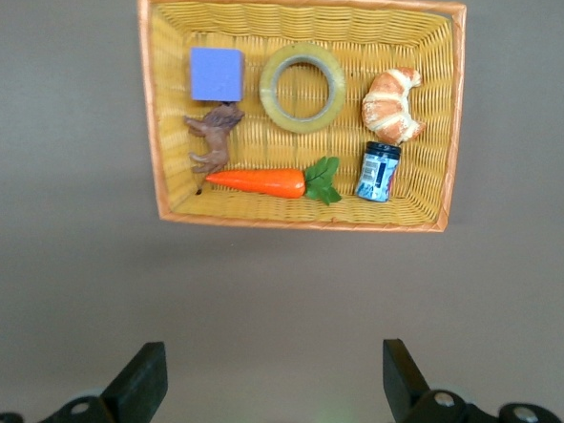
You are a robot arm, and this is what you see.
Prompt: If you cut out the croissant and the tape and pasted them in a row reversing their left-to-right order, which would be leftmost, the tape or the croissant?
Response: the croissant

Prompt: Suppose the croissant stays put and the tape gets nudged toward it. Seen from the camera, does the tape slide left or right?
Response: right

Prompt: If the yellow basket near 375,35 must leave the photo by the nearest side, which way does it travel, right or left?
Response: right

